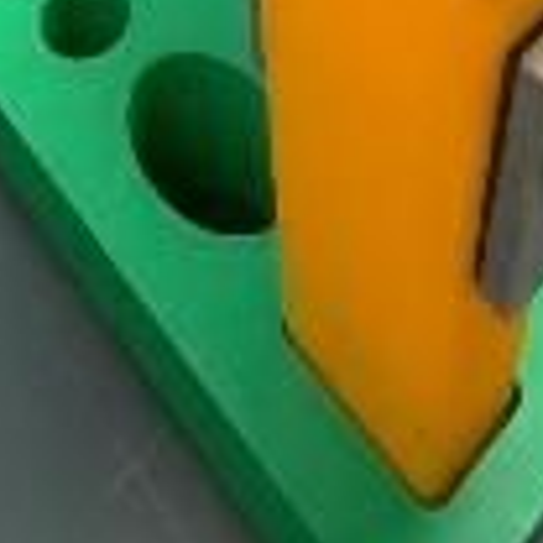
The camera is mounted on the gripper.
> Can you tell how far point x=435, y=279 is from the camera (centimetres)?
About 13.7 centimeters.
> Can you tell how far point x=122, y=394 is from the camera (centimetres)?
About 25.3 centimeters.
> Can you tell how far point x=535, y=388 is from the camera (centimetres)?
About 19.2 centimeters.
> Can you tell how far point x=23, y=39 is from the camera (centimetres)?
About 24.7 centimeters.
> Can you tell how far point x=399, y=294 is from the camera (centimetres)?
About 14.7 centimeters.
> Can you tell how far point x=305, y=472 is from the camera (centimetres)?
About 18.7 centimeters.
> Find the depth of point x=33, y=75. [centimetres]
About 24.1 centimeters.
